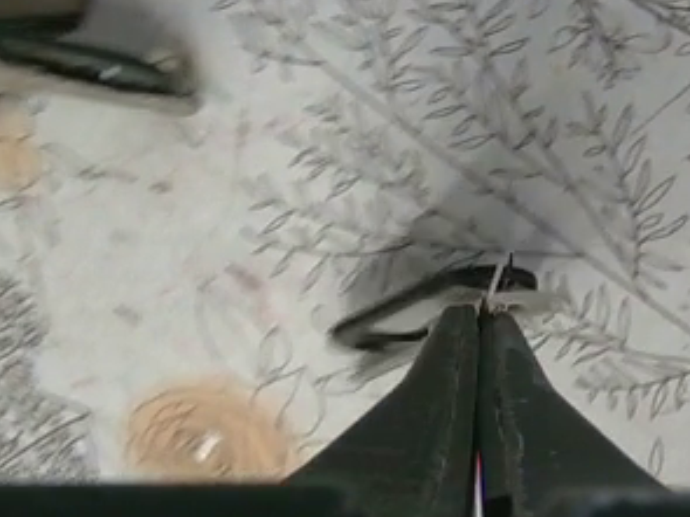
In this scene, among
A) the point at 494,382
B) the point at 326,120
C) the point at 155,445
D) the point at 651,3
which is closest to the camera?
the point at 494,382

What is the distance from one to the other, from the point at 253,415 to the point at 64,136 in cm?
7.0

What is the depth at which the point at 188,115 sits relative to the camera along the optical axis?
18.0 centimetres

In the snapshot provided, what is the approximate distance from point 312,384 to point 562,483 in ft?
0.409

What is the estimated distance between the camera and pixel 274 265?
7.46 inches

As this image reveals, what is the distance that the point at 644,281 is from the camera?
17.3cm

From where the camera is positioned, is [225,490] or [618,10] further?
[618,10]

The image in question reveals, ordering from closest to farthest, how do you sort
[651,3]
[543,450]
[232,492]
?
[232,492], [543,450], [651,3]

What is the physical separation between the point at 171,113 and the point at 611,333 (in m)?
0.096

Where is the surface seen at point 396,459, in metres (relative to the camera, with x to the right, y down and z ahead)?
(0.005, 0.019, 0.086)

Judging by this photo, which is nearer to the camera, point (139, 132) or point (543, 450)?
point (543, 450)

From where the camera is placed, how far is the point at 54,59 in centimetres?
16.3

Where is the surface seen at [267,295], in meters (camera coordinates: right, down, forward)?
(-0.015, 0.008, 0.193)

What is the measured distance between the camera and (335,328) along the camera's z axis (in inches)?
7.57

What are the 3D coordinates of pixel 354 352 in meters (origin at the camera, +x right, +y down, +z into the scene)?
(0.002, 0.019, 0.194)

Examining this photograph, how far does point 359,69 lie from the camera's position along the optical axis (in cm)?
16.8

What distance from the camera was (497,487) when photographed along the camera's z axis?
0.078m

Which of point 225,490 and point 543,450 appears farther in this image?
point 543,450

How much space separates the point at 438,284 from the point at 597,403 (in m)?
0.043

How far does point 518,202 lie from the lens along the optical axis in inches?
6.76

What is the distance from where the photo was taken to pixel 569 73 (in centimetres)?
15.9
